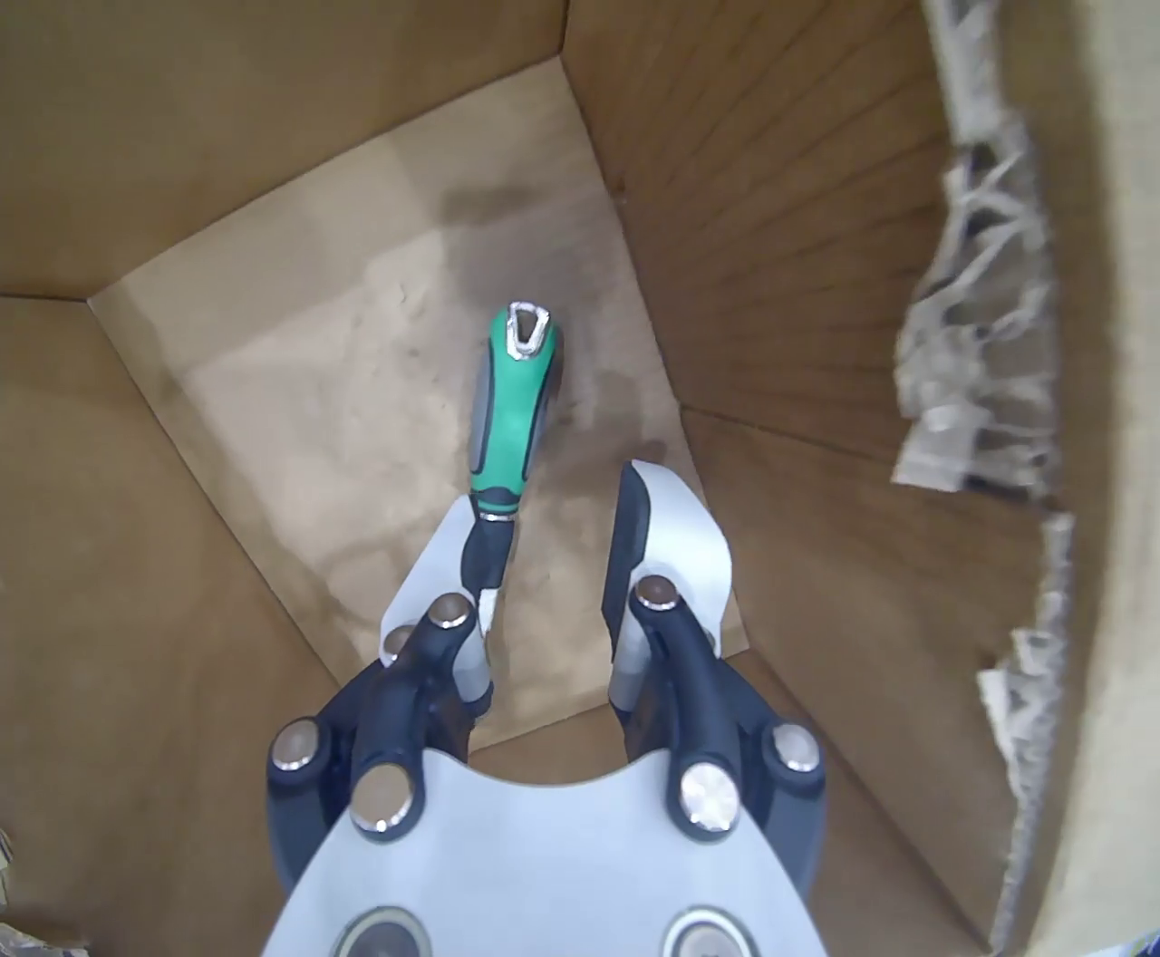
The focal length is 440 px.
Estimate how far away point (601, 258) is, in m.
0.187
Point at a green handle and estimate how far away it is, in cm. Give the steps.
Position in the image: (517, 373)
Edges: (487, 513), (533, 304)
Apparent span = √((533 − 487)² + (513 − 304)²) = 214 px
Real span ≈ 8.7 cm
Depth = focal length × real span / apparent span = 440 × 8.7 / 214 = 17.9 cm
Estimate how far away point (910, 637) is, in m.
0.098
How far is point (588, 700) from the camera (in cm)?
25.2
